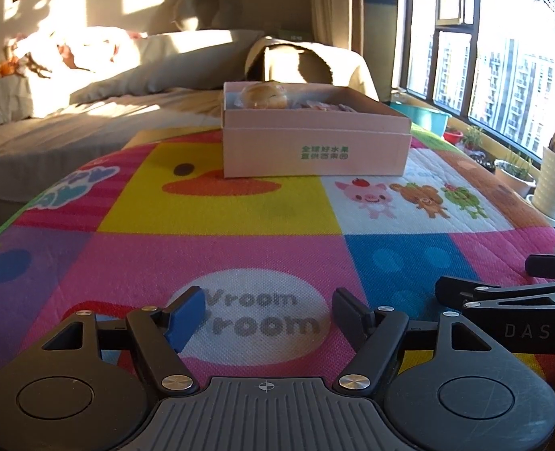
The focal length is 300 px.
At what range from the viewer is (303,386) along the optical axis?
0.058m

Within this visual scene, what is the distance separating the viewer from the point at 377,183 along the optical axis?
11.70 inches

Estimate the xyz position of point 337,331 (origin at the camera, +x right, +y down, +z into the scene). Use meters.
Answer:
(0.031, 0.055, 0.148)

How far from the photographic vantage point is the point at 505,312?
0.329ft

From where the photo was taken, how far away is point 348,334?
0.120 meters

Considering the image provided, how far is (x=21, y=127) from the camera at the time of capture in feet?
2.946

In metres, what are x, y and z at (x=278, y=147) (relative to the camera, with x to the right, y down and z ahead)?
(0.001, -0.074, 0.278)

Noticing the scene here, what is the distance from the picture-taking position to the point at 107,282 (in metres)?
0.166

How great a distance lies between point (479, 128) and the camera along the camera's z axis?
6.779ft

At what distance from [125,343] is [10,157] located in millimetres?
1017

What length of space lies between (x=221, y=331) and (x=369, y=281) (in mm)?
96

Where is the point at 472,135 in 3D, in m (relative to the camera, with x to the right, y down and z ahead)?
(1.629, -0.740, 2.041)

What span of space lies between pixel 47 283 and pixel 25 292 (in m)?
0.019

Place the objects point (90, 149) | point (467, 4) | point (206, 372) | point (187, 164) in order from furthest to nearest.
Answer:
point (467, 4)
point (90, 149)
point (187, 164)
point (206, 372)

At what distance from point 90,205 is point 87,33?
135.4 centimetres

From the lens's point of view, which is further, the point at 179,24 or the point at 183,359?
the point at 179,24

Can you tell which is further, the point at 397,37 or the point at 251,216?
the point at 397,37

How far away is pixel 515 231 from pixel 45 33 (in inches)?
80.60

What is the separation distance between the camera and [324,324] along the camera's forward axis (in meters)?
0.152

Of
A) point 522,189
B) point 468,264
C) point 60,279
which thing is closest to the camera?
point 60,279

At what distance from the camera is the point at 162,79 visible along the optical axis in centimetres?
113.6

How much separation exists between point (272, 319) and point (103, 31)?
1.490m

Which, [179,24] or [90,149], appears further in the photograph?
[179,24]
